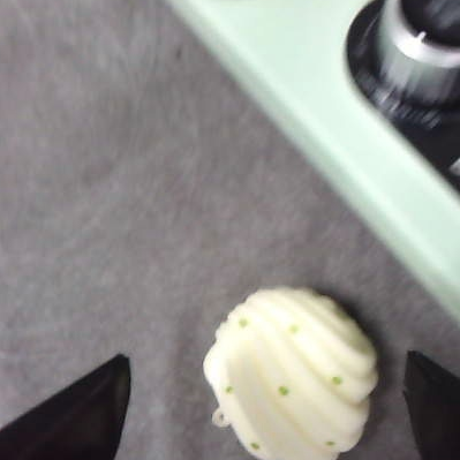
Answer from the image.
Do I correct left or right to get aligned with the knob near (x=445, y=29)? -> Confirmed: right.
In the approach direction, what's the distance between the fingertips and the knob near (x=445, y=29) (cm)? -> Roughly 3.8cm.
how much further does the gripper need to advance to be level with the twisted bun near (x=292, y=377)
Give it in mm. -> 26mm forward.
